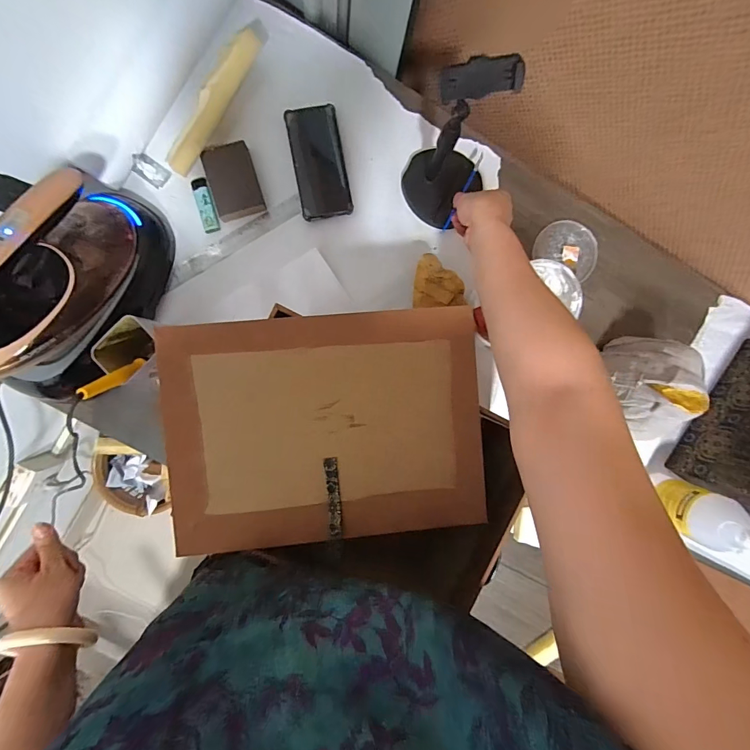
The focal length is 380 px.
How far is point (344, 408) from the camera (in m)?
0.407
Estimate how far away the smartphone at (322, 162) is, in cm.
59.8
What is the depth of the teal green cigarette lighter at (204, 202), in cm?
59.1
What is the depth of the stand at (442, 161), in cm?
49.5
